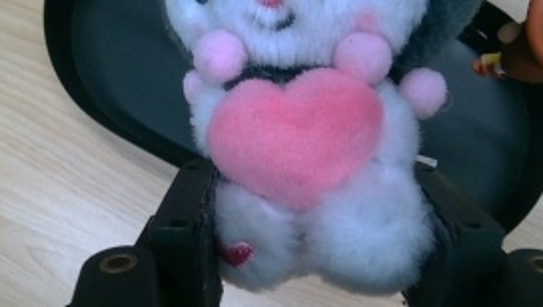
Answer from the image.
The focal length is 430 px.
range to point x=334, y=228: 3.1 inches
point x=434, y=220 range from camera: 3.2 inches
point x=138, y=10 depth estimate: 10.8 inches
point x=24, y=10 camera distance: 11.1 inches
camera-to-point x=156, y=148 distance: 10.1 inches
